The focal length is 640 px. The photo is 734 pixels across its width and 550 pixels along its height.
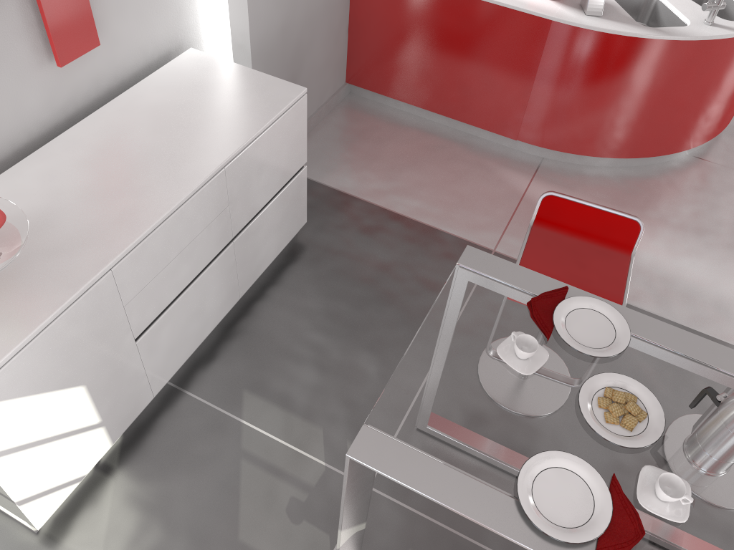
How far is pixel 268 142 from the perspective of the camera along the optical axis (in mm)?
2598

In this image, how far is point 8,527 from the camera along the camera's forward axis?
227 centimetres

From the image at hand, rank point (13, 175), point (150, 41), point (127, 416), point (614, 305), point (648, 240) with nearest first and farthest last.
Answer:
point (614, 305)
point (13, 175)
point (127, 416)
point (150, 41)
point (648, 240)

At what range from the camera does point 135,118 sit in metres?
2.49

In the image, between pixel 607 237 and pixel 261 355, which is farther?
pixel 261 355

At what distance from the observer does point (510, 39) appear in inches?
139

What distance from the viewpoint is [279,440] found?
8.43 ft

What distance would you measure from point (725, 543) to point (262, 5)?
9.16 feet

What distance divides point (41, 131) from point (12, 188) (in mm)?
337

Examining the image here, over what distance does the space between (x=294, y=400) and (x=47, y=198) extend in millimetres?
1235

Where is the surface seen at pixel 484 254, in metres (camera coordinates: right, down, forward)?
(0.36, -0.06, 1.95)

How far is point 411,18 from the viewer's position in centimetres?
372

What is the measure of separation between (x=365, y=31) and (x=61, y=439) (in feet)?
9.57

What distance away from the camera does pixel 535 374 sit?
5.45 ft

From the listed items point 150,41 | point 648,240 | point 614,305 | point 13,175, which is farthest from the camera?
point 648,240

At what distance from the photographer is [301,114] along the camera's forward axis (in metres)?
2.77

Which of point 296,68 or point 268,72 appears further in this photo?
point 296,68

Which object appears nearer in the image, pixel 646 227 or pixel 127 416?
pixel 127 416

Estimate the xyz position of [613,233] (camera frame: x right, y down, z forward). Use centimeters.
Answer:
(92, -16, 238)

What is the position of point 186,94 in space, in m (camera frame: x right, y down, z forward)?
(-0.74, -0.75, 2.62)

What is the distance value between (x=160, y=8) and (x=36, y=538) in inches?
84.4

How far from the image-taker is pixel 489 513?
140 cm

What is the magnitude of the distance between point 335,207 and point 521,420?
7.13 ft
